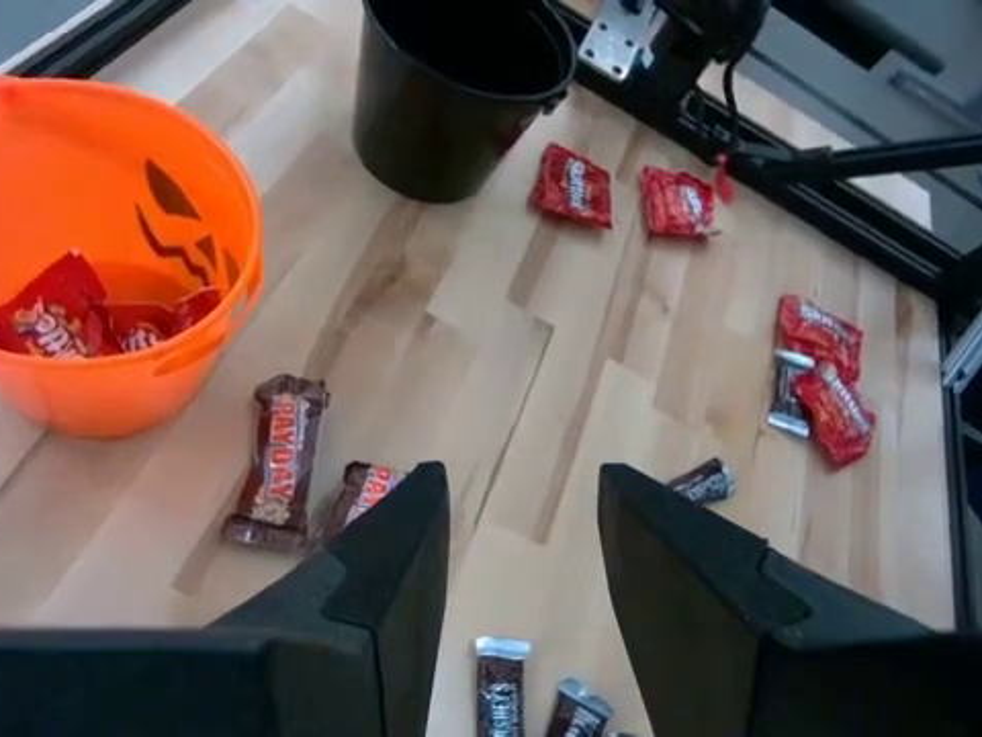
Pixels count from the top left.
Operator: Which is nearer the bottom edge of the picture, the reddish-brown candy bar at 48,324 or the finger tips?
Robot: The finger tips.
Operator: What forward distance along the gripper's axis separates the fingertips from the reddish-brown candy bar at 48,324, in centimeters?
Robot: 23.1 cm.
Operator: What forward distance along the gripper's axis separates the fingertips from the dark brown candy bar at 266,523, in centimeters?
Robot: 19.2 cm.
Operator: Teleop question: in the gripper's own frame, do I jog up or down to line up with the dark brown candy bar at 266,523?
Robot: Down.
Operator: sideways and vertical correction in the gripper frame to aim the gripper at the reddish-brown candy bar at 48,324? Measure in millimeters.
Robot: 227 mm to the left, then 36 mm down.
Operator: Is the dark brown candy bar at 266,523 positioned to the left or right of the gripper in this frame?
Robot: Left.
